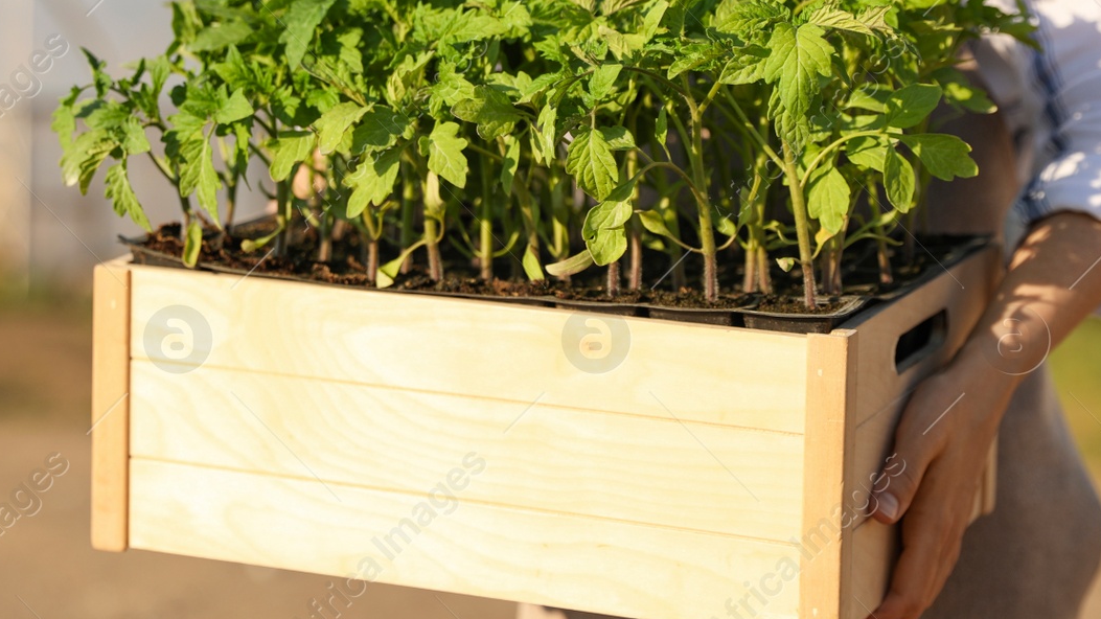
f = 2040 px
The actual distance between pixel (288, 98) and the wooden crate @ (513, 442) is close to 21 centimeters.
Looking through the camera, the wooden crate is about 99 centimeters away.
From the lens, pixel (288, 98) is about 106 centimeters away.
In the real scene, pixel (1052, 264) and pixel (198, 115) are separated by 47 centimeters, point to point.
